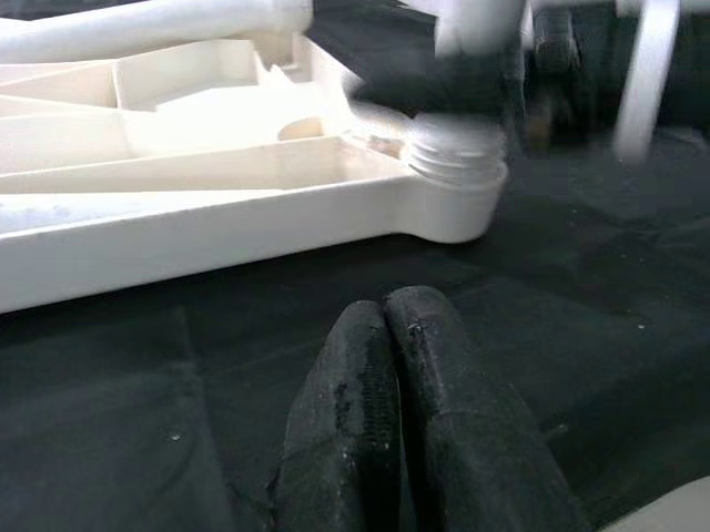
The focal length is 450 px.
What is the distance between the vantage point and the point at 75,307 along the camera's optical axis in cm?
19.3

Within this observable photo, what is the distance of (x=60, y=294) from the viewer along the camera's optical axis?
0.185 meters

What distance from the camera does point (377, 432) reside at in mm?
60

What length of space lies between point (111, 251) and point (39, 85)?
185 mm

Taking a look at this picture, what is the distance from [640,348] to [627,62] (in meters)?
0.121

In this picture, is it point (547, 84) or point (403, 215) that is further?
point (403, 215)

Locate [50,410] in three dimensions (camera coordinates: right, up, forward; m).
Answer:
(-0.110, -0.051, 0.157)

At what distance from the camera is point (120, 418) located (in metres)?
0.158

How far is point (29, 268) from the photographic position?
17.4 centimetres

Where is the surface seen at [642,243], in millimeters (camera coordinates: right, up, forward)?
(166, 14, 263)

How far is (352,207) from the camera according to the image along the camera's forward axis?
21.5cm

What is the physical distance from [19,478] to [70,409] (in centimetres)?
2.4

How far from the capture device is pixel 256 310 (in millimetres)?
199

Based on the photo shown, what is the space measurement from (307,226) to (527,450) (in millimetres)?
166

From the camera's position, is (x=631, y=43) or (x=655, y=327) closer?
(x=631, y=43)

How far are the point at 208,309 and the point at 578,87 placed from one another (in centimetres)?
17.5

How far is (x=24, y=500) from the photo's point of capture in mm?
136

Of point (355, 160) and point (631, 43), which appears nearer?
point (631, 43)

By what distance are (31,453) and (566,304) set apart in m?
0.225

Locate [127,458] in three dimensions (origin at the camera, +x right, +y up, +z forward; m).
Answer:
(-0.078, -0.063, 0.148)

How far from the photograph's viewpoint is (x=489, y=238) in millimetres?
254
